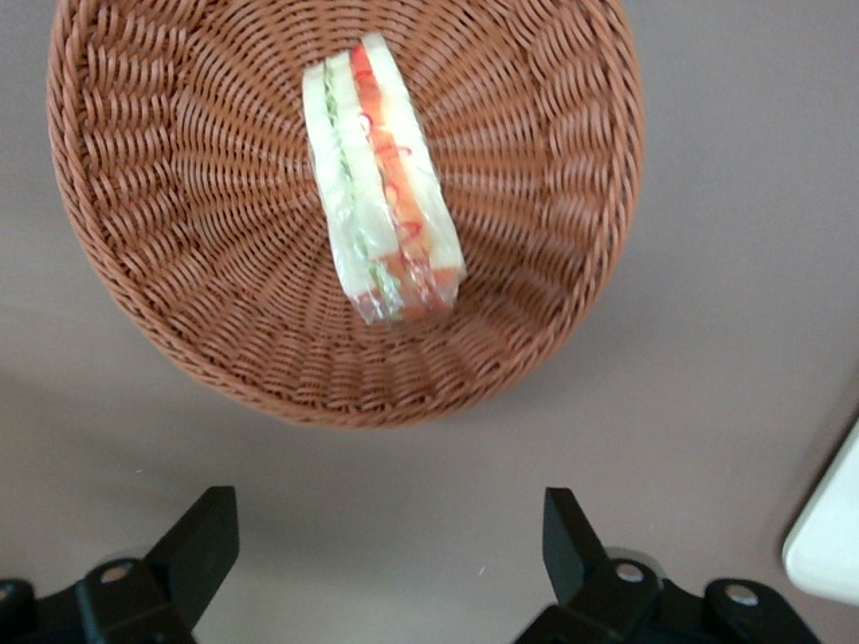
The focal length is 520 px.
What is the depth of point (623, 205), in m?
0.258
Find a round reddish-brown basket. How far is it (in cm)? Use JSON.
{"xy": [163, 269], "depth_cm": 30.0}
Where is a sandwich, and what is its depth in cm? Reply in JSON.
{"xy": [383, 201], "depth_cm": 21.0}
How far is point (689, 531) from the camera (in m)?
0.385
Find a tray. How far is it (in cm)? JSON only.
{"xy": [826, 538], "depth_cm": 37.6}
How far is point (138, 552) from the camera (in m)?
0.418
